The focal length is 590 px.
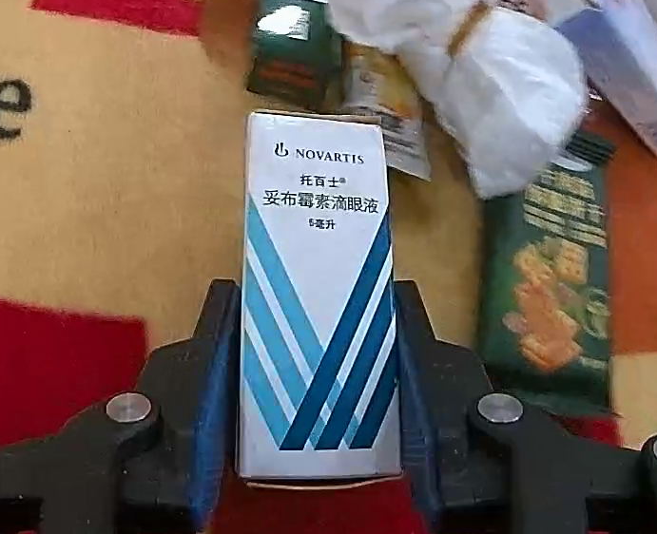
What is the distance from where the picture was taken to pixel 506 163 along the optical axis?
5.72 inches

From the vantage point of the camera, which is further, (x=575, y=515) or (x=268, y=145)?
(x=268, y=145)

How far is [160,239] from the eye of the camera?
137 mm

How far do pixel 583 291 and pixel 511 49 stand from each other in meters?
0.07

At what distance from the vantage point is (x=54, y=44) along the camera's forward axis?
143 mm

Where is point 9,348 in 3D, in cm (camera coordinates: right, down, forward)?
(-7.0, 2.1, 11.6)

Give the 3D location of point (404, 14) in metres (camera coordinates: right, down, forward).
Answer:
(0.019, -0.062, 0.135)

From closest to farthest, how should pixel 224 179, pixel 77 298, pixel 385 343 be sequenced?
pixel 385 343 → pixel 77 298 → pixel 224 179

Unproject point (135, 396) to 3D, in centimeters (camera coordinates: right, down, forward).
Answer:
(-2.9, 2.0, 8.4)

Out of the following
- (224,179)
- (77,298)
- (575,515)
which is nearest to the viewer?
(575,515)

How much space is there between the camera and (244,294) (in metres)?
0.10

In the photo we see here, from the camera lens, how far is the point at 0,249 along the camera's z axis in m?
0.12

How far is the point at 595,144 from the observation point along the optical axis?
179mm

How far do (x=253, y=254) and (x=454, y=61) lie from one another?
3.22 inches

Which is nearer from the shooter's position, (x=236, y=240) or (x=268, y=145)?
(x=268, y=145)

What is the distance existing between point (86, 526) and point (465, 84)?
13.2cm

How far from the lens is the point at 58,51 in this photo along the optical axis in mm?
143

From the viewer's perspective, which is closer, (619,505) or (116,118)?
(619,505)

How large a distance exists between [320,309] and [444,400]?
0.03 m

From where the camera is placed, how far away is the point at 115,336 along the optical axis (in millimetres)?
125

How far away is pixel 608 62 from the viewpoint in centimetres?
15.7

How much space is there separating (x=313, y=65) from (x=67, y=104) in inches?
2.64

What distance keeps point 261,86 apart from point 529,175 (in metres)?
0.08
